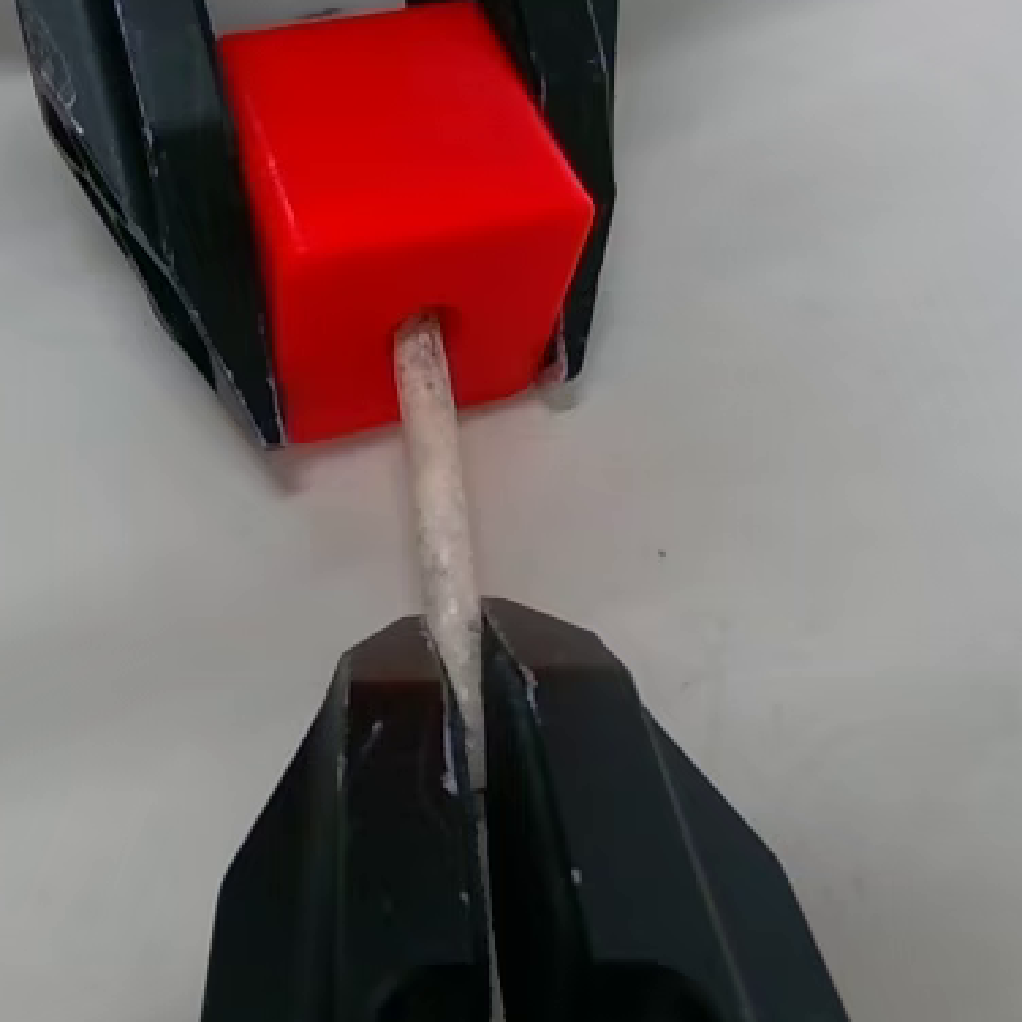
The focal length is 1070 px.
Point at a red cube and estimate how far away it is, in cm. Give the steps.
Pixel: (411, 180)
Endpoints: (258, 240), (579, 186)
Apparent size = √((579 − 258)² + (240 − 186)²) = 326 px
Real size ≈ 3.0 cm
Depth = focal length × real size / apparent size = 1070 × 3.0 / 326 = 9.8 cm
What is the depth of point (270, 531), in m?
0.109
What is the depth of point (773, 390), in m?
0.120
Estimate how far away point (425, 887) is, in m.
0.061
